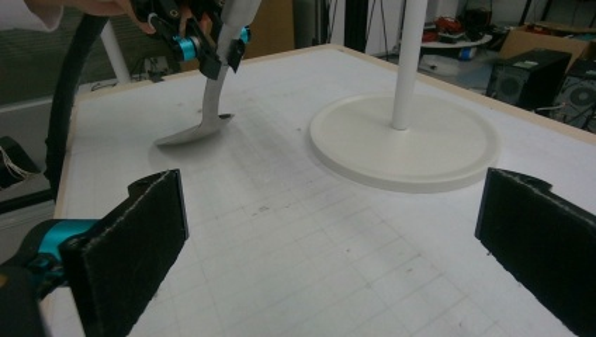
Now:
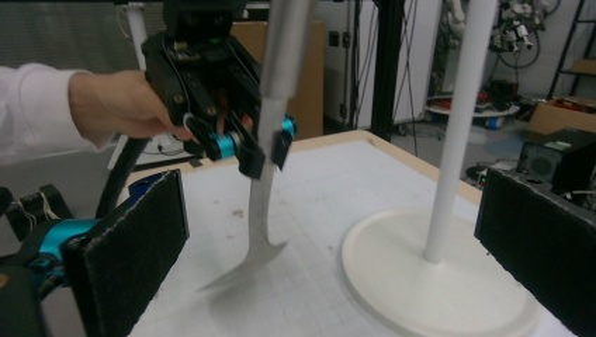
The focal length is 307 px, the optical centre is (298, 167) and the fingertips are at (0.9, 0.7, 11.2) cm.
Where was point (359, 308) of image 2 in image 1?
[327, 169]
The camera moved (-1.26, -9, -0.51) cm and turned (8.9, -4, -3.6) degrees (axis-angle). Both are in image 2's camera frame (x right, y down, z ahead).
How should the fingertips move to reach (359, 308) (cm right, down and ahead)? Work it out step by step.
Same point in image 1: (327, 169)
Lens distortion: small
Without the rotation = (327, 169) rotated by (-8.9, 4, 3.6) degrees = (348, 220)
Shift in y = 220 - 308 = -88 px
Pixels from centre = 220 - 167 = 53 px
Depth = (focal length × move down - pixels from centre × move ahead) / shift = (307 × (-9) - 53 × (-0.51)) / (-88) = (-2763 - (-27.03)) / (-88) = -2735.97 / (-88) = 31.1 cm
Right of the camera = (x - centre x) × depth / focal length = (359 - 298) × 31.1 / 307 = 6.2 cm
Down from the camera = (y - centre y) × depth / focal length = (308 - 167) × 31.1 / 307 = 14.3 cm
From the fingertips = (right, down, depth) - fingertips = (6.2, 14.3, 31.1) - (0.9, 0.7, 11.2) = (5.3, 13.6, 19.9) cm
Between the fingers? no
